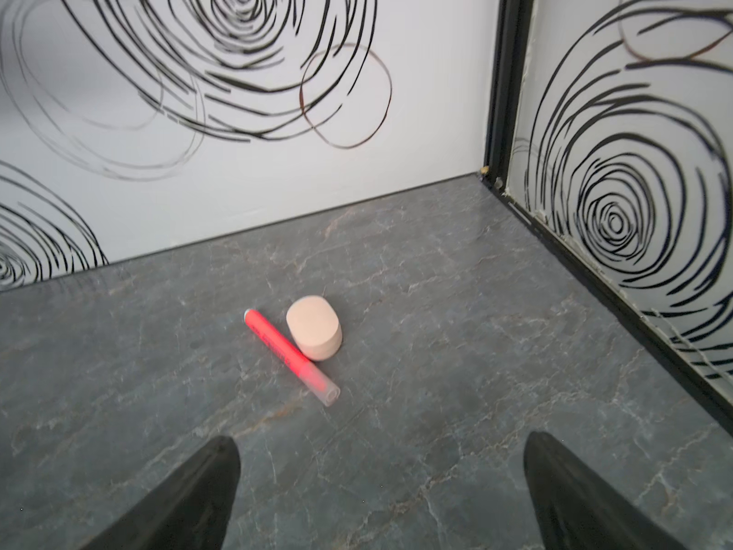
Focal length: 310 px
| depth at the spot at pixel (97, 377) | 30.7 centimetres. |
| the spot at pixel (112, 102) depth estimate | 38.2 centimetres. |
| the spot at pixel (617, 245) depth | 30.3 centimetres. |
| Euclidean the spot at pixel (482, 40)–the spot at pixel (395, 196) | 21.4 centimetres. |
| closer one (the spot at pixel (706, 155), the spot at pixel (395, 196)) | The spot at pixel (706, 155). |
